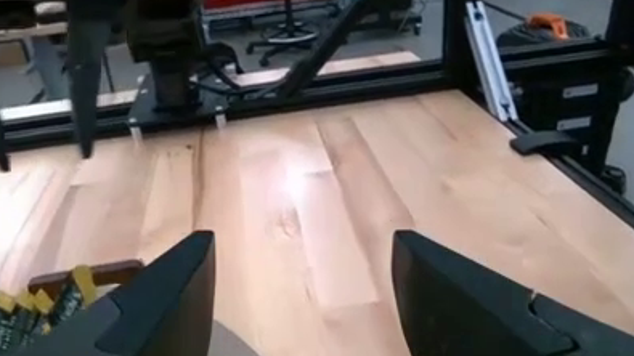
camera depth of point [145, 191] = 19.8 in
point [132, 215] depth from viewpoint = 18.4 in
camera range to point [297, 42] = 135.2 in
